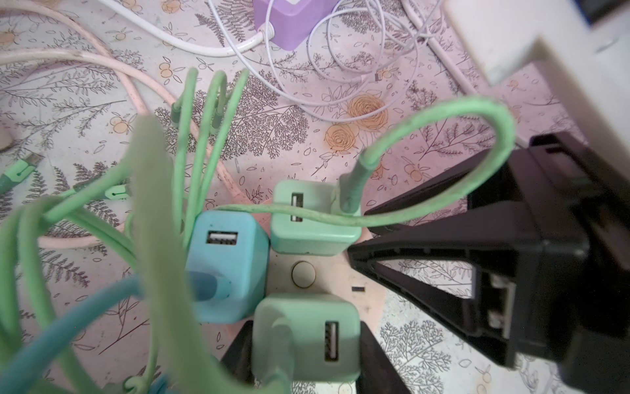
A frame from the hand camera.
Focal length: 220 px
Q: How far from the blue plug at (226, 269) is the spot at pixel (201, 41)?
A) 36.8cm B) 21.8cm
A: B)
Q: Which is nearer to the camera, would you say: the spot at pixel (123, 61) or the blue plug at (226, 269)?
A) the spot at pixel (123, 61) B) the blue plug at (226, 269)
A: B)
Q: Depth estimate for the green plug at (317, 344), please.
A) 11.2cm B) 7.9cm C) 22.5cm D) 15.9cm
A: B)
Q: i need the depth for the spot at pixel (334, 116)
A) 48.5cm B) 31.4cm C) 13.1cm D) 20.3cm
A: D)
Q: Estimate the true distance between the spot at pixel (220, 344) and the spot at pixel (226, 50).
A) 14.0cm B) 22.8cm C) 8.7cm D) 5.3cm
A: B)
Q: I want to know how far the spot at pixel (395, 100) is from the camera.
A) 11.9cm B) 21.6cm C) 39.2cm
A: B)
